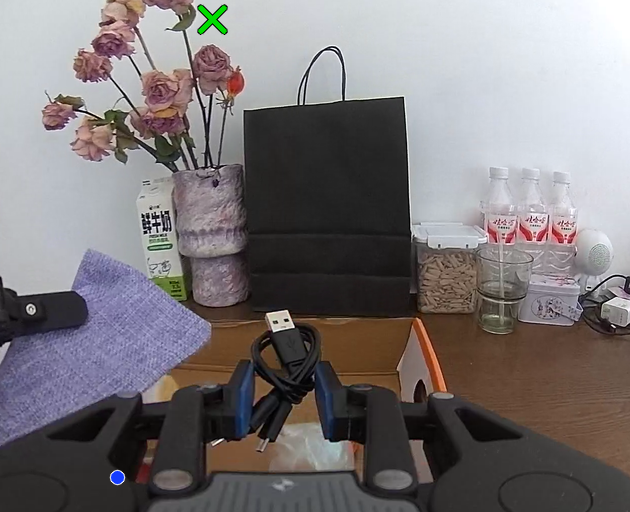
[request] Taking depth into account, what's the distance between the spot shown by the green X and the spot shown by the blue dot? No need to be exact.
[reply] Approx. 77 cm.
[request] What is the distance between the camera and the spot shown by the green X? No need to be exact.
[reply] Approx. 61 cm.
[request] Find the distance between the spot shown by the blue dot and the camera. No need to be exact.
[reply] Approx. 5 cm.
